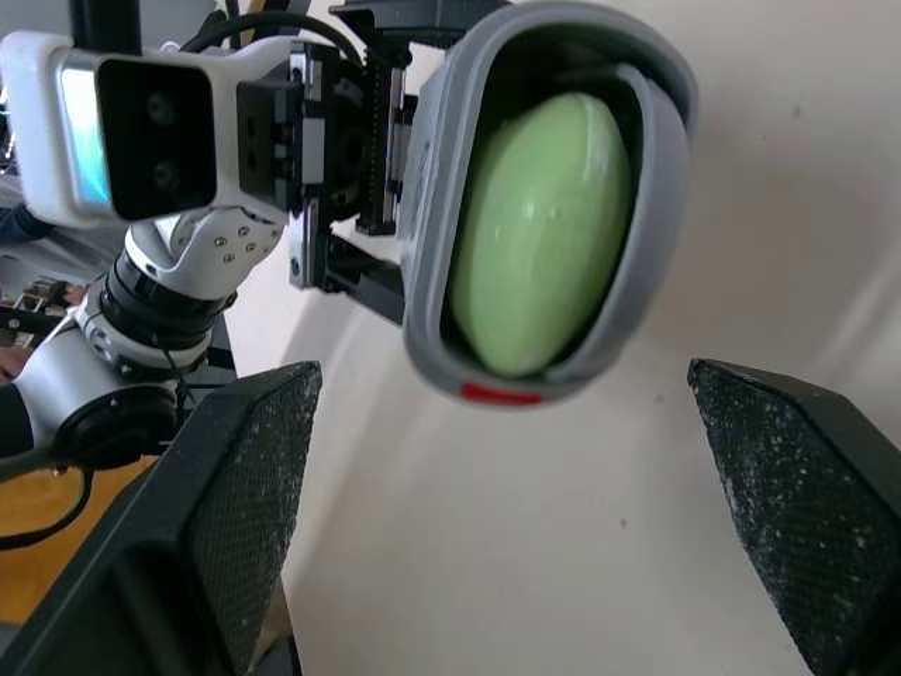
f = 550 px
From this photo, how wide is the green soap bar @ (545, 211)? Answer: The green soap bar @ (545, 211): about 2.3cm.
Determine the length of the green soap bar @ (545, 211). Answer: Somewhere around 4.1cm.
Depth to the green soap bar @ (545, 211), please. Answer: 7.1cm, roughly.
